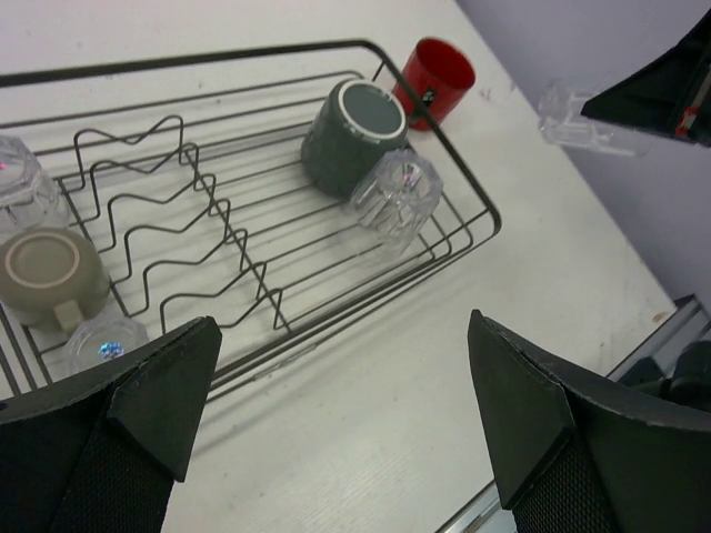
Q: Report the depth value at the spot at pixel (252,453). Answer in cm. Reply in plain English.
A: The spot at pixel (252,453) lies at roughly 35.0 cm from the camera.
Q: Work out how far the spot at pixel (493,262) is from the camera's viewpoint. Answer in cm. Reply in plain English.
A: In this image, the depth of the spot at pixel (493,262) is roughly 55.1 cm.
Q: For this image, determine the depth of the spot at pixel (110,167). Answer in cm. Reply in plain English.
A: The distance between the lens and the spot at pixel (110,167) is 40.1 cm.
